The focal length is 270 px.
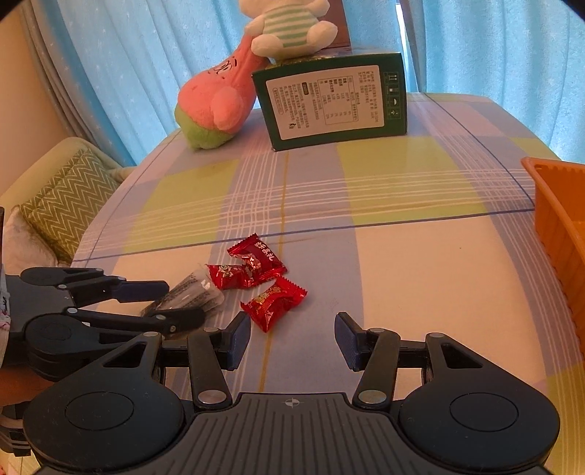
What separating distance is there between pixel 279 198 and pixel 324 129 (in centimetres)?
13.6

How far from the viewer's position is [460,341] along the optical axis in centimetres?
16.3

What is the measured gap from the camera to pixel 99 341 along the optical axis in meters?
0.116

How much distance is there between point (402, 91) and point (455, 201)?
175 millimetres

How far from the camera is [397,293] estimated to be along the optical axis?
202 millimetres

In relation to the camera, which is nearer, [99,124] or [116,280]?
[116,280]

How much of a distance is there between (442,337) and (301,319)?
13.5 cm

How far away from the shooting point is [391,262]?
0.222 metres

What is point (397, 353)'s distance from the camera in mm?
79

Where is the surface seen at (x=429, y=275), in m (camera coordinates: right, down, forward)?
(0.114, 0.018, 0.204)

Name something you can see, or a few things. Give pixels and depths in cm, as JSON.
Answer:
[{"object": "desk", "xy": [421, 256], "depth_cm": 21.9}, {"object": "zigzag cushion", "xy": [70, 205], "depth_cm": 78.6}, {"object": "green carton", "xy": [329, 102], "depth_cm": 32.9}]

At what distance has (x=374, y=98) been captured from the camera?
0.318 meters

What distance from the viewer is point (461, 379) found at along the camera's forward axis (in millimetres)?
57

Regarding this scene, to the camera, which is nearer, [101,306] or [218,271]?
[218,271]

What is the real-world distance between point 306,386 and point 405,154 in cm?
29.8

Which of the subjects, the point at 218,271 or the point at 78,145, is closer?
the point at 218,271

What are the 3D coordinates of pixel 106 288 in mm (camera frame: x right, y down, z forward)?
(-151, 29, 188)

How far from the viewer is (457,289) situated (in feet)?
0.621
